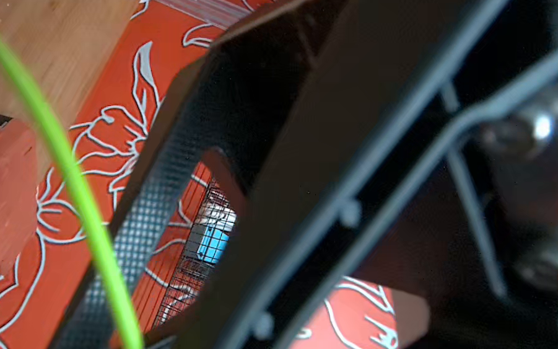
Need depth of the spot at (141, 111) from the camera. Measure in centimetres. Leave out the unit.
76.9
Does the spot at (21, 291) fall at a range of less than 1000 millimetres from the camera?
Yes.
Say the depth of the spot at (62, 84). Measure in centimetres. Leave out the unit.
58.2
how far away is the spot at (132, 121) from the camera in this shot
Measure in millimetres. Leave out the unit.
756
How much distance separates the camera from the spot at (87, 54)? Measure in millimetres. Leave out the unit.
639
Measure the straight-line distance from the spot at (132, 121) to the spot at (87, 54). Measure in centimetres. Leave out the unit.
15.1
